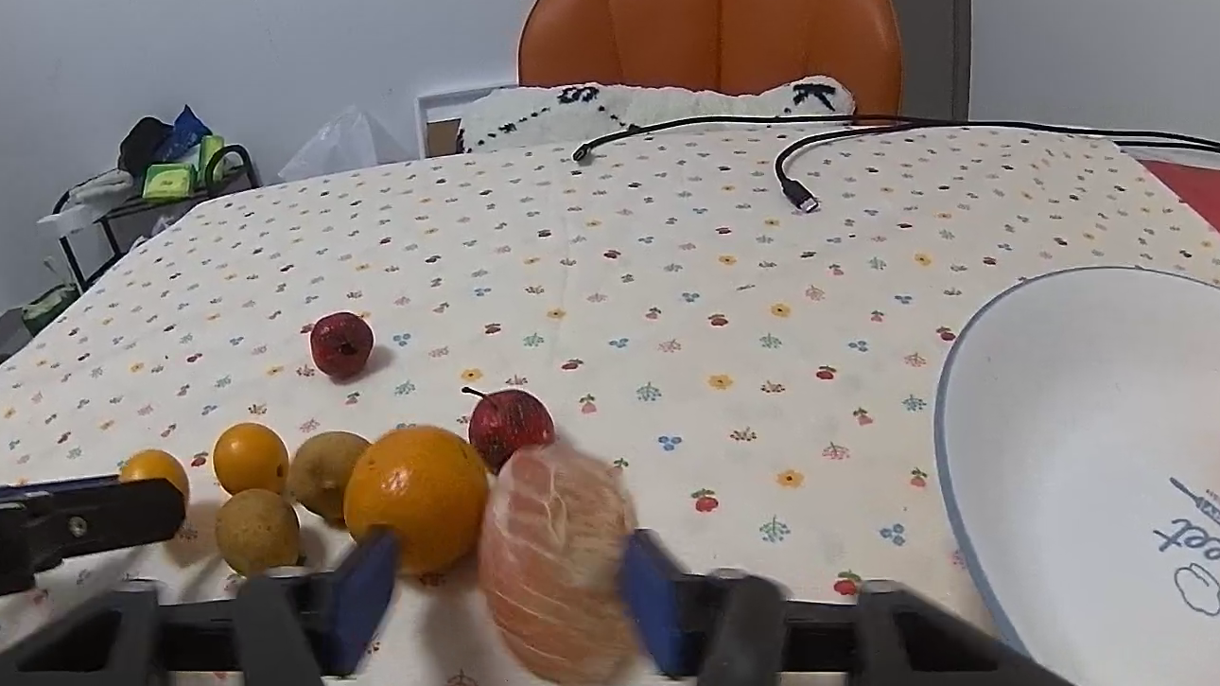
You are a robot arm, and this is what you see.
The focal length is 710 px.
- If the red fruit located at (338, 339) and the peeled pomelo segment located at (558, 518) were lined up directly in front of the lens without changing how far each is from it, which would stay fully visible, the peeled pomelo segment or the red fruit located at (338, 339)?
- the peeled pomelo segment
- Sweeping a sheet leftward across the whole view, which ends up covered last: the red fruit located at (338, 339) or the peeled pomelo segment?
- the red fruit
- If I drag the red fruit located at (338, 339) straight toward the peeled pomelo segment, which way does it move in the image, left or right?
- right
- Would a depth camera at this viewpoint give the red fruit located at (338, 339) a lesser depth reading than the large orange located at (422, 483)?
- no
